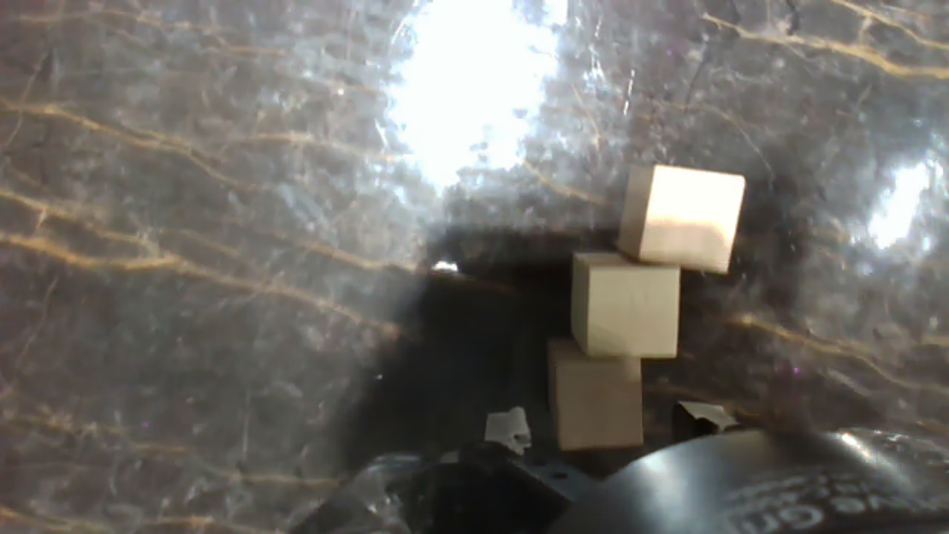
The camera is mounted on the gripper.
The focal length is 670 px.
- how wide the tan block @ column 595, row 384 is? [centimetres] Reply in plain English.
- A gripper closing on the tan block @ column 595, row 384 needs an opening of about 3.0 cm.
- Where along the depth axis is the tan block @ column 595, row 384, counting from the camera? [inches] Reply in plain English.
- The depth of the tan block @ column 595, row 384 is 8.7 in.
